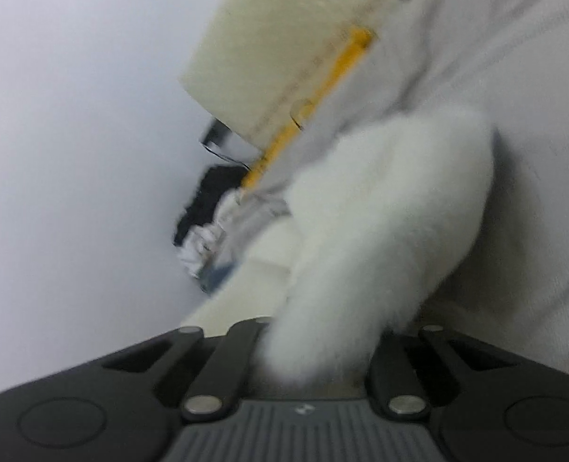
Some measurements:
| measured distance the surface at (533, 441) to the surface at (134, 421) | 0.07 m |
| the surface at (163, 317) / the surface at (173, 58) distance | 1.00 m |
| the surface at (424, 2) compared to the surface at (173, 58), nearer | The surface at (424, 2) |
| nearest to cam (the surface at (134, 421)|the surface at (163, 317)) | The surface at (134, 421) |
